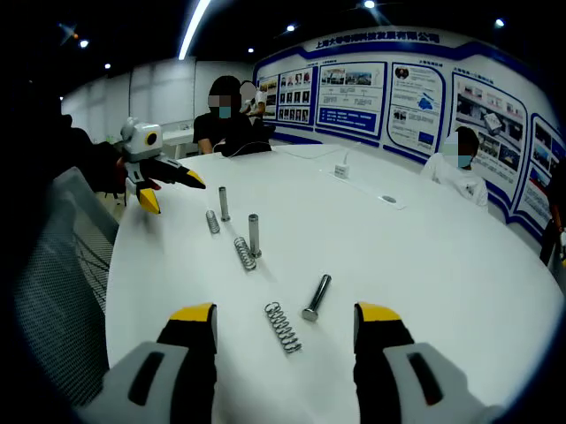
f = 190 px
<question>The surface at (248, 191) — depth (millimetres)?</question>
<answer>Roughly 412 millimetres</answer>
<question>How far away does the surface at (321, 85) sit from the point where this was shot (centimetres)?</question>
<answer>Roughly 230.9 centimetres</answer>
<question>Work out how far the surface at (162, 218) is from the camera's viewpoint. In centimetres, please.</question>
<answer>Roughly 29.6 centimetres</answer>
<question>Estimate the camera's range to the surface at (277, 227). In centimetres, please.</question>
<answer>Roughly 29.6 centimetres</answer>
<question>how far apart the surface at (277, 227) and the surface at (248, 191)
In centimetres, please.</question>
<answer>Roughly 15.4 centimetres</answer>
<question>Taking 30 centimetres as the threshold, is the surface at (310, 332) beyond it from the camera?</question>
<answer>No</answer>
